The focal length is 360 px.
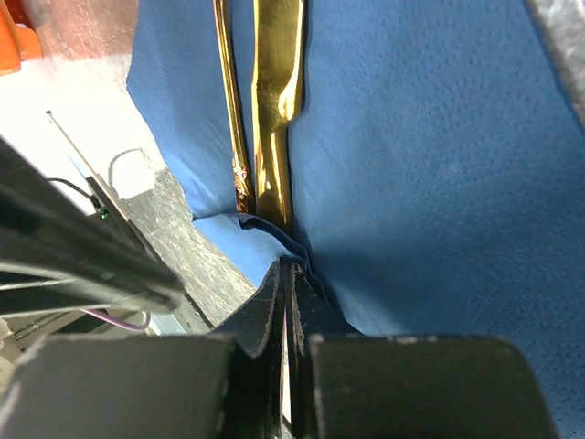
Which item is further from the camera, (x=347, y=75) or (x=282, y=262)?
(x=282, y=262)

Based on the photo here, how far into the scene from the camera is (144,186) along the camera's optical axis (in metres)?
0.31

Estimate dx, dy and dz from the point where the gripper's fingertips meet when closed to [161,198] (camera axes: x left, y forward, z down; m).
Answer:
(0.103, 0.140, -0.038)

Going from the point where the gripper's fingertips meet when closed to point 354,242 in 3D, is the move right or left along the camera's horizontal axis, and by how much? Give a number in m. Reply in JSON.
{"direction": "right", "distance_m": 0.023}

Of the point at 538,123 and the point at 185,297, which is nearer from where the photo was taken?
the point at 538,123

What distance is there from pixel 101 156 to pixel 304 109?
0.38 meters

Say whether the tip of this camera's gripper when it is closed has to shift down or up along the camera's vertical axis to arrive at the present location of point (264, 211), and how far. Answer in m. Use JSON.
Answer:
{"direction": "up", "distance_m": 0.024}

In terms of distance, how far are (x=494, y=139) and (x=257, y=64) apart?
6.9 cm

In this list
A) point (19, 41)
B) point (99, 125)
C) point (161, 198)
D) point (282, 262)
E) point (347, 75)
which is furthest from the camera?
point (19, 41)

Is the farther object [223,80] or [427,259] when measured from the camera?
[223,80]

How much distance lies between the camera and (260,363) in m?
0.06

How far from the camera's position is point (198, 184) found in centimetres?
19.6

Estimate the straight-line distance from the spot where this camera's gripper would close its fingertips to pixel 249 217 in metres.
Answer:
0.03

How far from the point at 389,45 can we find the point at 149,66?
0.15 m

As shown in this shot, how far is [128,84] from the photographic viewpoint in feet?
0.72

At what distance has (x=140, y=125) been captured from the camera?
24.4 cm

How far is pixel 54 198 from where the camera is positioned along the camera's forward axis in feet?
0.40

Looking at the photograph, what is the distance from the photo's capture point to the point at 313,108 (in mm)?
104

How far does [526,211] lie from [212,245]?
0.639ft

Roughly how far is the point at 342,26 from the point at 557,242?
0.217 ft

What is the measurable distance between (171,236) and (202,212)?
125mm

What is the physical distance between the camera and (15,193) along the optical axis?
0.11 m

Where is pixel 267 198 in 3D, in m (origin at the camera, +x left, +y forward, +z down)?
(0.009, 0.138, -0.009)

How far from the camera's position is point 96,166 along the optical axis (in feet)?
1.58

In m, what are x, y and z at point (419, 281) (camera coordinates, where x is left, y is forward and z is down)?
(-0.037, 0.103, 0.017)

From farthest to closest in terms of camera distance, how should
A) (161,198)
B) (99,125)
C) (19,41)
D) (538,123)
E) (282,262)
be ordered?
(19,41) > (99,125) > (161,198) > (282,262) > (538,123)

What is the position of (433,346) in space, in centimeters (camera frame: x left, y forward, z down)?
(-1.3, 3.3, 1.2)
